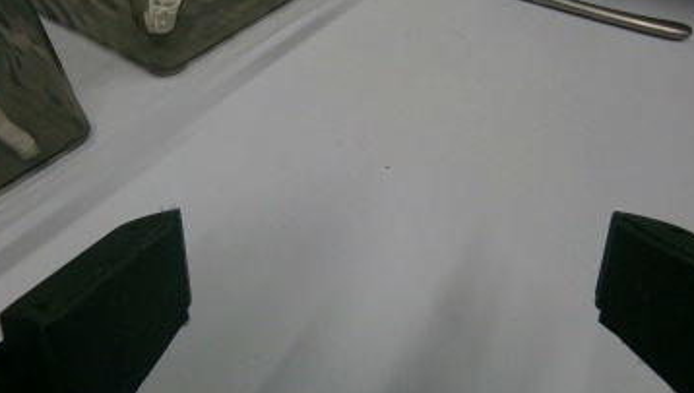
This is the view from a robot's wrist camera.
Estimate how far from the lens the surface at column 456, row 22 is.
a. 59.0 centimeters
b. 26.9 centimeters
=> b
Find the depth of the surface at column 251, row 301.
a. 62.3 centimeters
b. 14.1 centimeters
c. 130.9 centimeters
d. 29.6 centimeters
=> b
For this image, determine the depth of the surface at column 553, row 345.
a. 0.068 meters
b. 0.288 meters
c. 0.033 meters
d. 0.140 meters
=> d
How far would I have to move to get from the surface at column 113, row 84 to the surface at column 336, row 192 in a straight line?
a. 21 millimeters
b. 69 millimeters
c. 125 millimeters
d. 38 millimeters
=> c
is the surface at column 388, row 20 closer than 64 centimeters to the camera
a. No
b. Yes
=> b
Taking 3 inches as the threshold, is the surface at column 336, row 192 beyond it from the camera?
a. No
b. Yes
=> b
